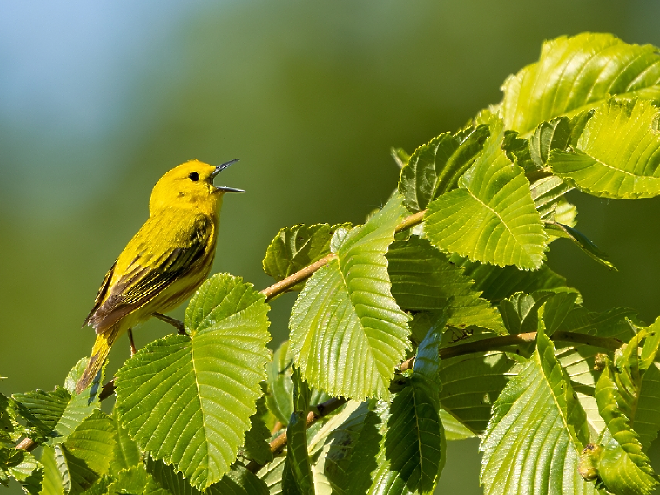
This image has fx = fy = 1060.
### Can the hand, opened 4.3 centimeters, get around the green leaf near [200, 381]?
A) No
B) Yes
A

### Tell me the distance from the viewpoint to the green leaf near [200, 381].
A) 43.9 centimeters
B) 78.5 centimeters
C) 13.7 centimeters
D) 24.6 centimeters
A

